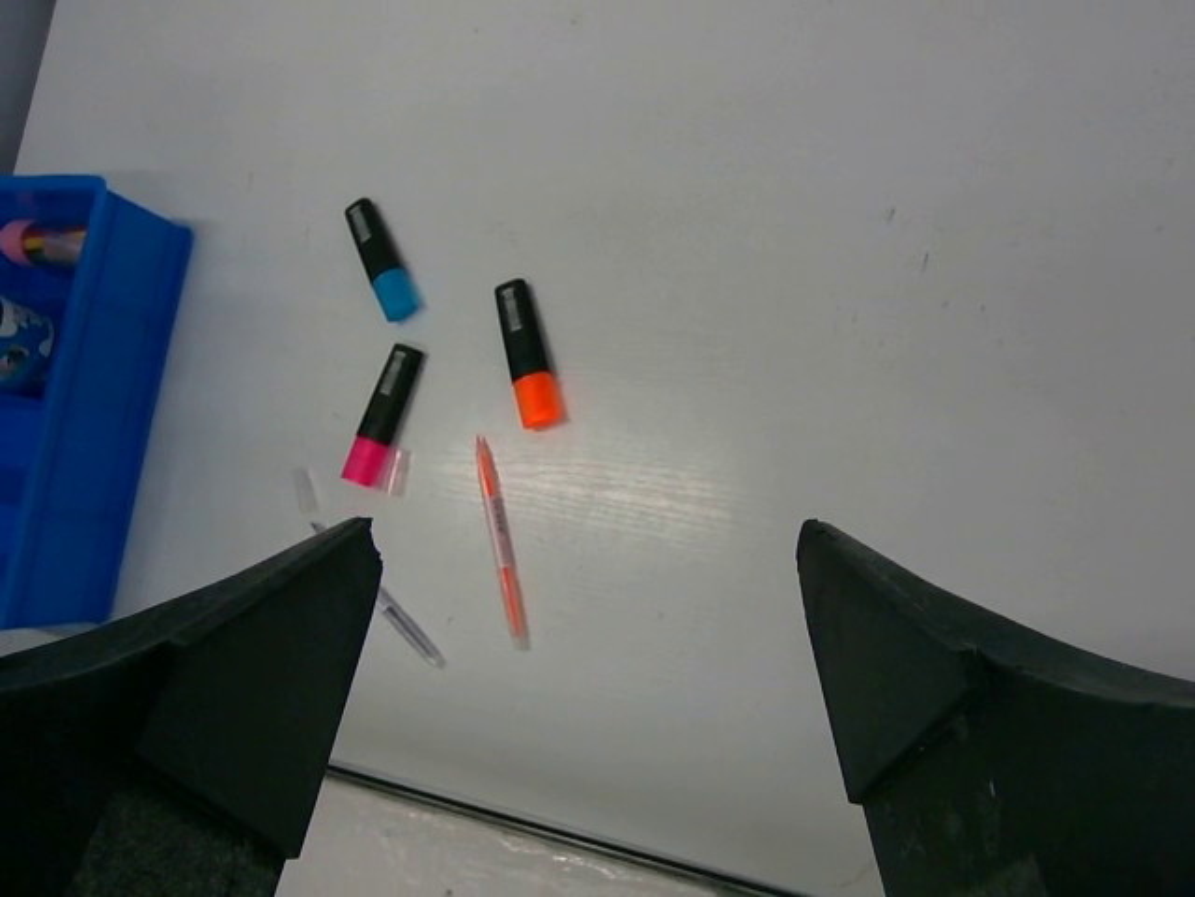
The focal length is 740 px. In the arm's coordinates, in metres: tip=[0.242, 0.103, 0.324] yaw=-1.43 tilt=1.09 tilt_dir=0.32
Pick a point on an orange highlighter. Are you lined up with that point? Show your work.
Orange highlighter: pixel (536, 393)
Going straight down, the gripper lands at: (771, 569)
Offset right in the picture ≈ -0.145 m
Offset up in the picture ≈ 0.115 m
Picture right, in the arm's axes = (cos(yaw), sin(yaw)) = (cos(-1.43), sin(-1.43)) = (0.140, -0.990)
Picture up, in the arm's axes = (-sin(yaw), cos(yaw)) = (0.990, 0.140)
Move = offset right · picture right + offset up · picture up = -0.145 · (0.140, -0.990) + 0.115 · (0.990, 0.140) = (0.094, 0.160) m
Target = tip + move = (0.242, 0.103) + (0.094, 0.160) = (0.336, 0.263) m
Distance to move = √(0.094² + 0.160²) = 0.186 m
Lined up (within 0.02 m)? 0.186 ≥ 0.02, so no
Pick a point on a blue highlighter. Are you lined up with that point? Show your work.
Blue highlighter: pixel (393, 284)
Going straight down, the gripper lands at: (771, 569)
Offset right in the picture ≈ -0.260 m
Offset up in the picture ≈ 0.204 m
Picture right, in the arm's axes = (cos(yaw), sin(yaw)) = (cos(-1.43), sin(-1.43)) = (0.140, -0.990)
Picture up, in the arm's axes = (-sin(yaw), cos(yaw)) = (0.990, 0.140)
Move = offset right · picture right + offset up · picture up = -0.260 · (0.140, -0.990) + 0.204 · (0.990, 0.140) = (0.166, 0.286) m
Target = tip + move = (0.242, 0.103) + (0.166, 0.286) = (0.408, 0.389) m
Distance to move = √(0.166² + 0.286²) = 0.331 m
Lined up (within 0.02 m)? 0.331 ≥ 0.02, so no
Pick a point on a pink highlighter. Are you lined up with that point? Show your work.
Pink highlighter: pixel (376, 456)
Going straight down, the gripper lands at: (771, 569)
Offset right in the picture ≈ -0.270 m
Offset up in the picture ≈ 0.079 m
Picture right, in the arm's axes = (cos(yaw), sin(yaw)) = (cos(-1.43), sin(-1.43)) = (0.140, -0.990)
Picture up, in the arm's axes = (-sin(yaw), cos(yaw)) = (0.990, 0.140)
Move = offset right · picture right + offset up · picture up = -0.270 · (0.140, -0.990) + 0.079 · (0.990, 0.140) = (0.040, 0.278) m
Target = tip + move = (0.242, 0.103) + (0.040, 0.278) = (0.282, 0.381) m
Distance to move = √(0.040² + 0.278²) = 0.281 m
Lined up (within 0.02 m)? 0.281 ≥ 0.02, so no
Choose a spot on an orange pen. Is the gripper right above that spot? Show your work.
Orange pen: pixel (488, 475)
Going straight down, the gripper lands at: (771, 569)
Offset right in the picture ≈ -0.186 m
Offset up in the picture ≈ 0.064 m
Picture right, in the arm's axes = (cos(yaw), sin(yaw)) = (cos(-1.43), sin(-1.43)) = (0.140, -0.990)
Picture up, in the arm's axes = (-sin(yaw), cos(yaw)) = (0.990, 0.140)
Move = offset right · picture right + offset up · picture up = -0.186 · (0.140, -0.990) + 0.064 · (0.990, 0.140) = (0.037, 0.193) m
Target = tip + move = (0.242, 0.103) + (0.037, 0.193) = (0.279, 0.296) m
Distance to move = √(0.037² + 0.193²) = 0.197 m
Lined up (within 0.02 m)? 0.197 ≥ 0.02, so no
